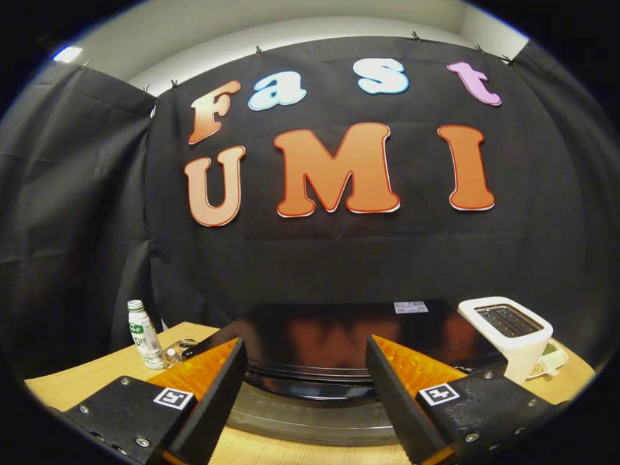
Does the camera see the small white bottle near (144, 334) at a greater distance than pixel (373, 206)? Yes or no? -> no
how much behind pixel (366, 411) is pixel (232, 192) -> Roughly 50.1 cm.
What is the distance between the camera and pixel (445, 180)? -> About 54.0 cm from the camera.
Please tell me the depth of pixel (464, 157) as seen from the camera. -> 52.2 cm from the camera.
